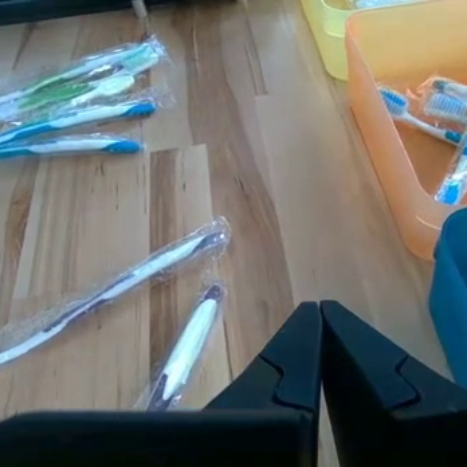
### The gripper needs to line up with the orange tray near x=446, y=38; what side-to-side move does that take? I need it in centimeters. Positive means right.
11.7

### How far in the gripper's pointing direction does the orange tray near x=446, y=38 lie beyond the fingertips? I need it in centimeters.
28.0

